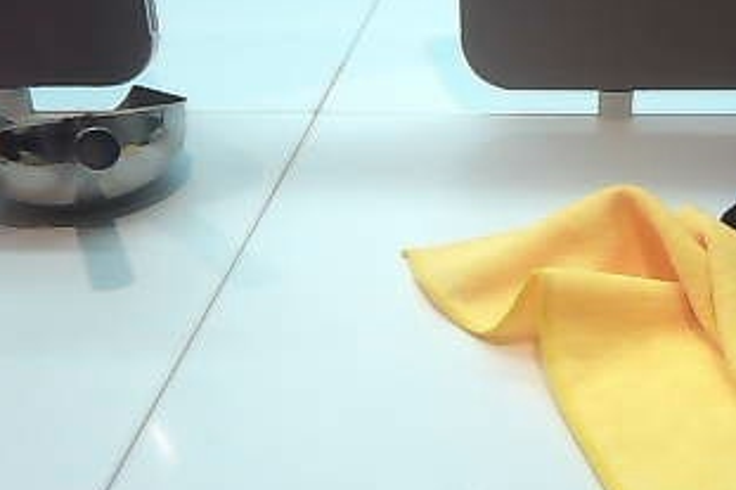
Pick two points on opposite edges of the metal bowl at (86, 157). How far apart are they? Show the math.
Actual size ≈ 4.8 cm
Edges: (66, 115), (79, 206)
Apparent size = √((79 - 66)² + (206 - 115)²) = 92 px
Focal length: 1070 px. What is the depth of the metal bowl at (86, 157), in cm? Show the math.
Depth = focal length · actual size / apparent size = 1070 · 4.8 / 92 = 55.8 cm
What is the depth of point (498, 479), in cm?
37.9
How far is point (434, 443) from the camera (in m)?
0.397
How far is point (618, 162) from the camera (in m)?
0.644
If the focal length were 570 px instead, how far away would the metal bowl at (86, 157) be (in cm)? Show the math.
Depth = focal length · actual size / apparent size = 570 · 4.8 / 92 = 29.7 cm
